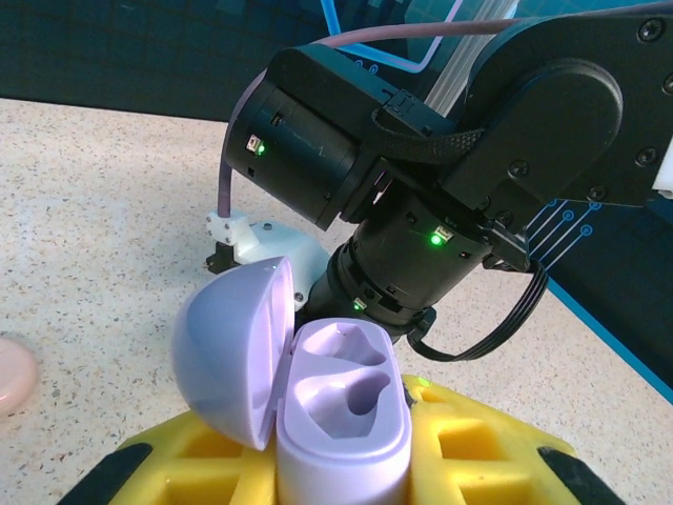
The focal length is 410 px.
Give me the range from the camera to the open charging case at column 347, row 395. (Unit: inches)

Close to 3 inches.

I'm trying to tell which is farther from the camera, the spot at pixel column 347, row 389 or the spot at pixel column 567, row 28.

The spot at pixel column 567, row 28 is further.

depth of the spot at pixel column 404, row 19
(Unit: inches)

Looks like 25 inches.

What depth does the camera see the spot at pixel column 625, row 183 at (inches)?

Depth: 6 inches.

What's the camera's distance to the spot at pixel column 115, row 257 (inches)?

The camera is 13 inches from the spot at pixel column 115, row 257.

Is the spot at pixel column 235, row 143 further back in the scene than the spot at pixel column 120, row 283? (yes/no)

no

